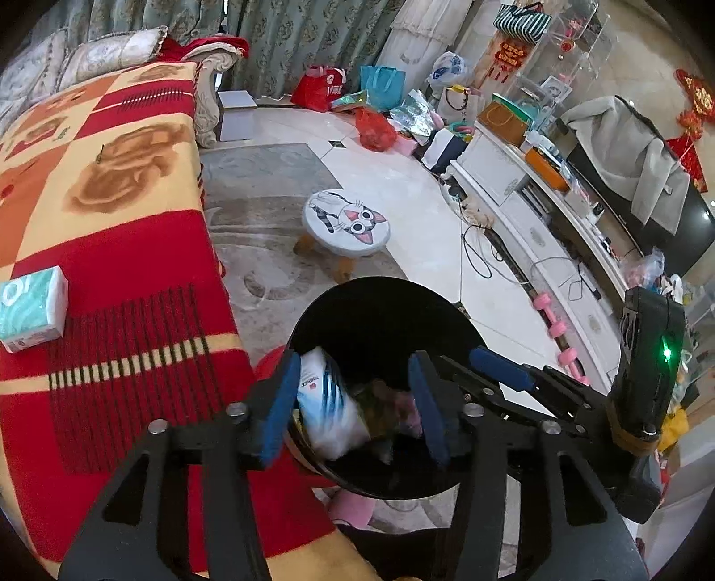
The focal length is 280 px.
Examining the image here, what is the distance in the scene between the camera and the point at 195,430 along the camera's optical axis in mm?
70

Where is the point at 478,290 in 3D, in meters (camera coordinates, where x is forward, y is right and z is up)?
(1.093, 0.531, 0.010)

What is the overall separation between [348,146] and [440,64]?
0.995 metres

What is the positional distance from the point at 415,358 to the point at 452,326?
0.590ft

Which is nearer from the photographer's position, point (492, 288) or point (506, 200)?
point (492, 288)

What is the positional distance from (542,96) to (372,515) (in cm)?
205.3

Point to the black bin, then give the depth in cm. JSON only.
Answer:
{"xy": [380, 322], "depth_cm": 29.2}

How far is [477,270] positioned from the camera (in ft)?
3.824

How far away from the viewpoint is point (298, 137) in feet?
4.313

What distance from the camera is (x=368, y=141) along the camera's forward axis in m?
1.482

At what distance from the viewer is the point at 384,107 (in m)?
1.637

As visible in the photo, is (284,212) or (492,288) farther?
(492,288)

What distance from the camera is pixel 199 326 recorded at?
16.3 cm

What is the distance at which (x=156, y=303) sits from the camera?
15.8 cm

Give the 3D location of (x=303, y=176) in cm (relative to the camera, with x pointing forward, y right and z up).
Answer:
(110.9, -21.8, 50.4)

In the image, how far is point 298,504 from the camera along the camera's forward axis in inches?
4.91

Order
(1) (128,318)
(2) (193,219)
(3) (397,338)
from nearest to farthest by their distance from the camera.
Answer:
1. (1) (128,318)
2. (2) (193,219)
3. (3) (397,338)

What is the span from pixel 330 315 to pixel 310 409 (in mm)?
100
